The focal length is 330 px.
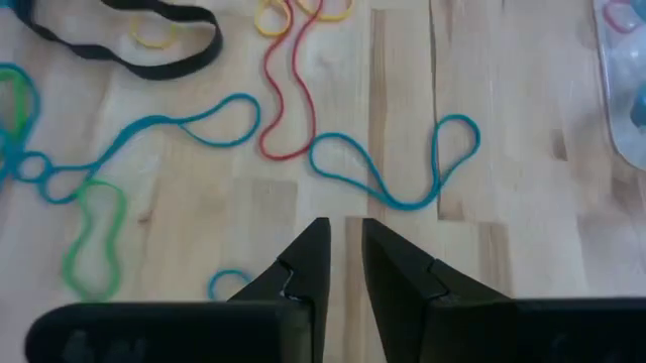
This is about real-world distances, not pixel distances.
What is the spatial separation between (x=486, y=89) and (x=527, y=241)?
10.4cm

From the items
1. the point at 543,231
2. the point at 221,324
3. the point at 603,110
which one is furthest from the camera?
the point at 603,110

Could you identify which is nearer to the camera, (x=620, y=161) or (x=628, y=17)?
(x=620, y=161)

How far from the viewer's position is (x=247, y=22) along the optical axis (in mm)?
236

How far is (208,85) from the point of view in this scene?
223 millimetres

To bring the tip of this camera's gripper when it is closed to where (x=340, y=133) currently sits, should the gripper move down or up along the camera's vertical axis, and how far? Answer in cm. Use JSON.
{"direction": "up", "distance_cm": 4.8}

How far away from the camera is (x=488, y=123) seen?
0.218 metres

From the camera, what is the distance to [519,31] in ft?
0.780

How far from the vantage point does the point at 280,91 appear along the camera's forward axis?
0.223m

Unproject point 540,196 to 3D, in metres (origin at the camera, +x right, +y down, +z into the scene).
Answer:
(0.139, 0.011, 0.206)

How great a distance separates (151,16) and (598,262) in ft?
1.107

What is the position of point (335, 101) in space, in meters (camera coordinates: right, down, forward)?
(0.010, -0.053, 0.221)

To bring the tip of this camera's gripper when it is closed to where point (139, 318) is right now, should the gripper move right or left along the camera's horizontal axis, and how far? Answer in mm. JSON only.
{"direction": "left", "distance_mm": 31}

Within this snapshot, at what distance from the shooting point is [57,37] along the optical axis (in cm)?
22.8

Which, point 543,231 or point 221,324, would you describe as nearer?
point 221,324

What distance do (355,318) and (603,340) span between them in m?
0.164

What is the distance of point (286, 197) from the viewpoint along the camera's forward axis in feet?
0.668

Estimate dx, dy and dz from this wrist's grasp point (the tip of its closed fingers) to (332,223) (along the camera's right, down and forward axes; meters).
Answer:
(-0.003, 0.008, 0.091)

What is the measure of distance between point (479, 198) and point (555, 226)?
49 mm

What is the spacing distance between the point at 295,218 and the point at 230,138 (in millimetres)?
67

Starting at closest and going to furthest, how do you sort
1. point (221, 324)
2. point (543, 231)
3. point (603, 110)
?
point (221, 324) < point (543, 231) < point (603, 110)

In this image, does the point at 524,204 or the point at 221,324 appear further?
the point at 524,204

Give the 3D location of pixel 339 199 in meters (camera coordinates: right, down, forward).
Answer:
(0.012, 0.012, 0.204)

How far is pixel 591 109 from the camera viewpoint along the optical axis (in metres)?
0.222

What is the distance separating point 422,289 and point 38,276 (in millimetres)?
225

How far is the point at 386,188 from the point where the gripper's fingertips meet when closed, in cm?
10.2

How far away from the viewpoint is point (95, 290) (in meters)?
0.187
